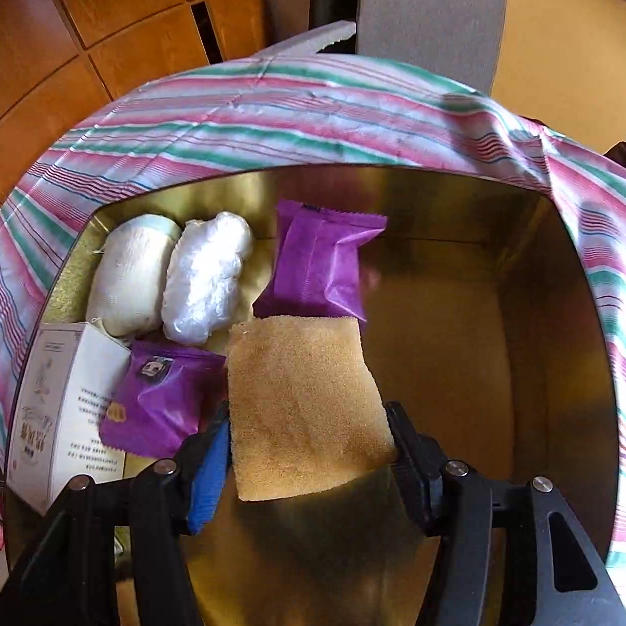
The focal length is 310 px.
- Is the tan sponge narrow enough for a parallel gripper with a 10cm stroke? Reply YES or NO.
= YES.
- In this photo, with respect to the white box seen at <75, 369>, does the tan sponge appear left or right?
= right
